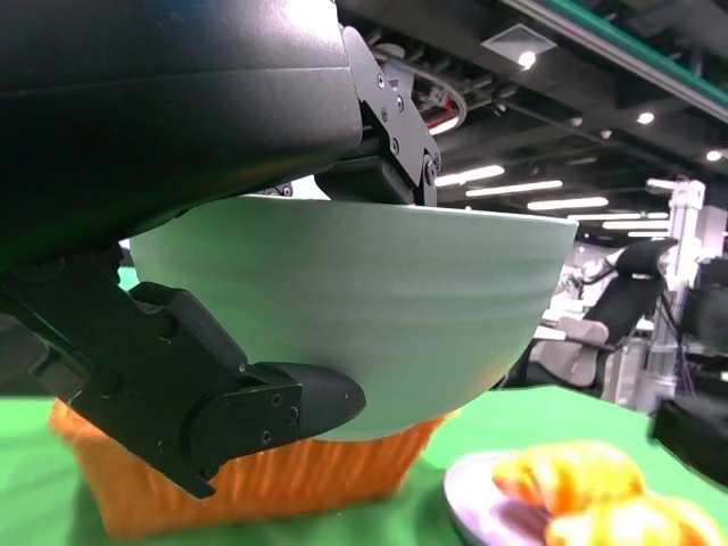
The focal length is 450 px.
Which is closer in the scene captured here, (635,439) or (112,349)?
(112,349)

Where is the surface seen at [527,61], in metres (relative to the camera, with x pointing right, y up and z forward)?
(1.275, 1.733, 3.617)

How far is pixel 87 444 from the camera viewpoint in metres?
0.252

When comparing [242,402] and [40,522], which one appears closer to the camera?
[242,402]

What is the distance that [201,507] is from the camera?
0.299 meters

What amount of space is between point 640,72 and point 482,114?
1.925 m

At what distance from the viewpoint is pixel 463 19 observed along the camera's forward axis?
129.21 inches

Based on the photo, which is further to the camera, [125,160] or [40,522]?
[40,522]

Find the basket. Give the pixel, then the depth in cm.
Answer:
[263,479], 30.9 cm

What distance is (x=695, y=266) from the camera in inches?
94.44

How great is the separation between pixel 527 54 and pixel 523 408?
3567 millimetres

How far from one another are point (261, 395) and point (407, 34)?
382.7 cm

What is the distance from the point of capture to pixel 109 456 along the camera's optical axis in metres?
0.260

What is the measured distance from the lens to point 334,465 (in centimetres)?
33.4

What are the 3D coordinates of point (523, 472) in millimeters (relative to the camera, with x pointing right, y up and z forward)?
(114, -148, 331)

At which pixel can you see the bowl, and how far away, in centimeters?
(375, 308), 11.1 centimeters

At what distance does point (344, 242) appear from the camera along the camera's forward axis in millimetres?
103

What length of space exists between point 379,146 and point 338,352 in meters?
0.052

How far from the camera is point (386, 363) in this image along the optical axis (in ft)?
0.394
